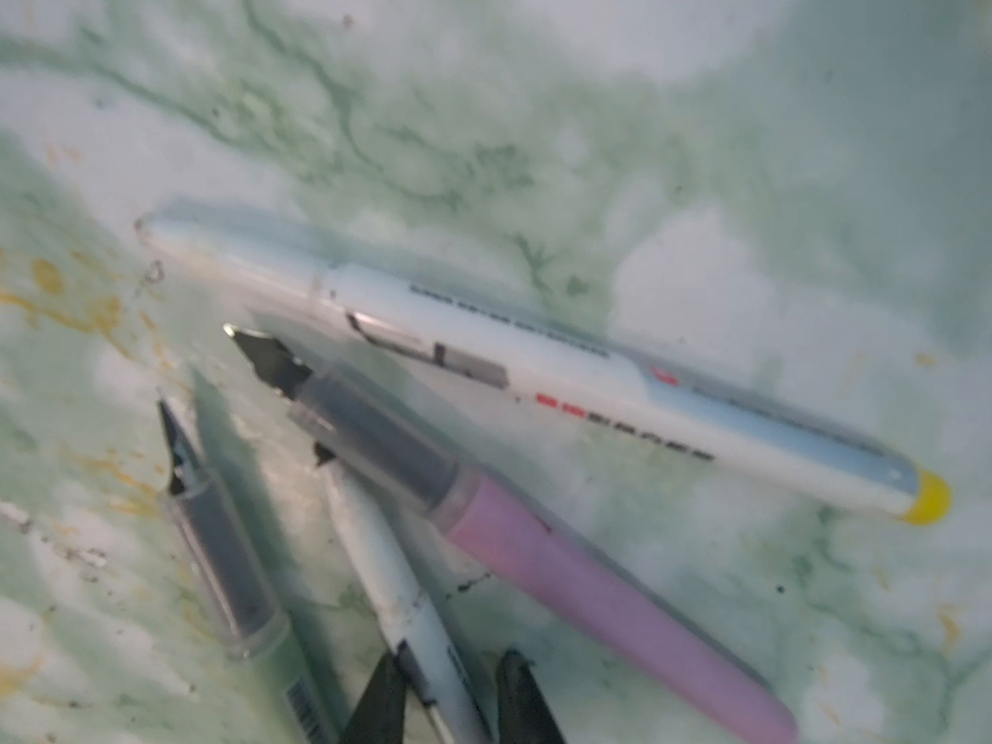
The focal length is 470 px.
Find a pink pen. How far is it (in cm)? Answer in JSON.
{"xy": [498, 531], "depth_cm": 7.9}
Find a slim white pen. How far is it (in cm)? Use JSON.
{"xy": [408, 620], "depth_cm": 8.5}
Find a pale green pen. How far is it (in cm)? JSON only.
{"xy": [252, 622], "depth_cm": 8.4}
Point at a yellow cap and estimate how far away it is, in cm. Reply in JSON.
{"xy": [934, 493], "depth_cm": 7.8}
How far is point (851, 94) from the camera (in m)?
0.068
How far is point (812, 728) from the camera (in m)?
0.100
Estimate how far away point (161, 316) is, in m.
0.078
